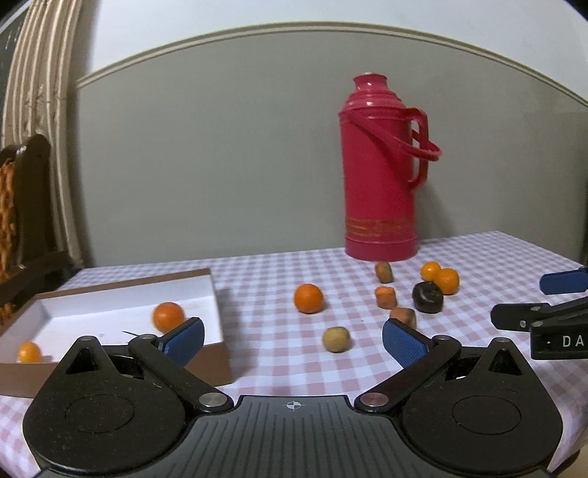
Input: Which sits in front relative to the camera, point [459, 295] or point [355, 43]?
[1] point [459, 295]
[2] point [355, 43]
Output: [1] point [459, 295]
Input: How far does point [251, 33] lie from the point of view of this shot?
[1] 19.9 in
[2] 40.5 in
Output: [1] 19.9 in
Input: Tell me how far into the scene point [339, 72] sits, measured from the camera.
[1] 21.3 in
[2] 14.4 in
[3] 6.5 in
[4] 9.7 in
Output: [1] 21.3 in
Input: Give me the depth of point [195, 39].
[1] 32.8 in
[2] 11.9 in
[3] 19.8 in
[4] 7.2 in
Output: [3] 19.8 in
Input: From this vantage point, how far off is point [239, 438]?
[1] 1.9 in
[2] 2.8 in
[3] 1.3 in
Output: [1] 1.9 in
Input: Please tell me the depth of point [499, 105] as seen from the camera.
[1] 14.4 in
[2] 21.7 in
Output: [2] 21.7 in
